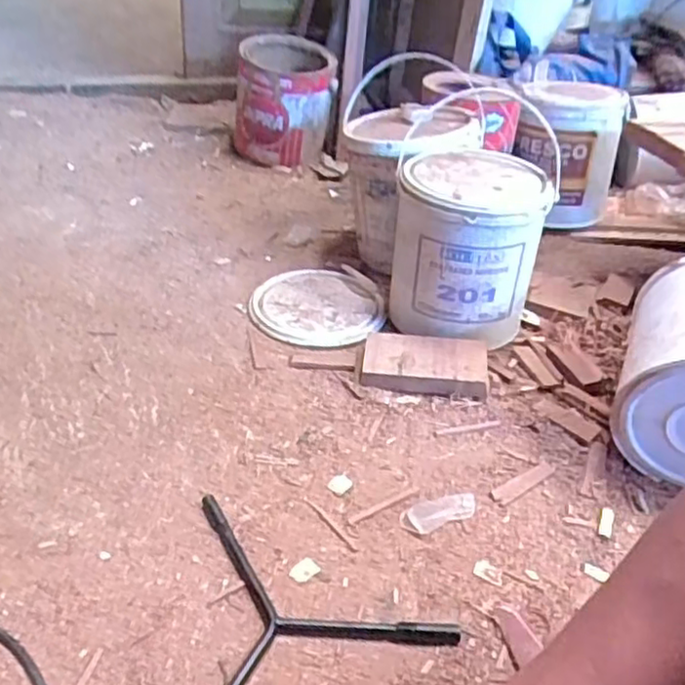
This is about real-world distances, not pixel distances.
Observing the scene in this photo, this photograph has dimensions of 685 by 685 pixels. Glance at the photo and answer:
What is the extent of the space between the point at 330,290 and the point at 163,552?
1.540 feet

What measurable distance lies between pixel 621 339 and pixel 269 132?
2.542ft

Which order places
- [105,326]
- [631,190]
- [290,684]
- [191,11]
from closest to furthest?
[290,684], [105,326], [631,190], [191,11]

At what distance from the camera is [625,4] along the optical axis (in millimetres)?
1783

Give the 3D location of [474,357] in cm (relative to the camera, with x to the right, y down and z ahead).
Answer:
(15.7, 1.8, 82.4)

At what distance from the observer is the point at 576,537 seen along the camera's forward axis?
0.652 meters

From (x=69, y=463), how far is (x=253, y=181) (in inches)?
30.55

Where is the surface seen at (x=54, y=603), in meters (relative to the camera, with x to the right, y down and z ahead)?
(-0.231, 0.209, 0.556)

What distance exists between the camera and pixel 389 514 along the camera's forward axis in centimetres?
65.6

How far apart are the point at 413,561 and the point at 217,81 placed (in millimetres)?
1396

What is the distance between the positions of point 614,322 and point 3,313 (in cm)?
80.2

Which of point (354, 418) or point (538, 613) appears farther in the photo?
point (354, 418)

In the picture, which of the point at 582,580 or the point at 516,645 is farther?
the point at 582,580

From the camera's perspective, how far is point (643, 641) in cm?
31.5

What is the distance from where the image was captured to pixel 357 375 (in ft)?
2.679

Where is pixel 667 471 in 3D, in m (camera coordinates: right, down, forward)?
(0.333, 0.132, 0.708)

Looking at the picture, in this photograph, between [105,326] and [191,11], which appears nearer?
[105,326]

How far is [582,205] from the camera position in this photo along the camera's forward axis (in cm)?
120.0

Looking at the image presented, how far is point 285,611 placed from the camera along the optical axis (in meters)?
0.559

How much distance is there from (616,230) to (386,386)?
0.665 m

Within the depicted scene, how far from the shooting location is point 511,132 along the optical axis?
1112 millimetres

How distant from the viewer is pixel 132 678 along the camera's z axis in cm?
50.9

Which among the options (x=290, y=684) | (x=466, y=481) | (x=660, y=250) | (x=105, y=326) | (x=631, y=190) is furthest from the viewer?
(x=631, y=190)
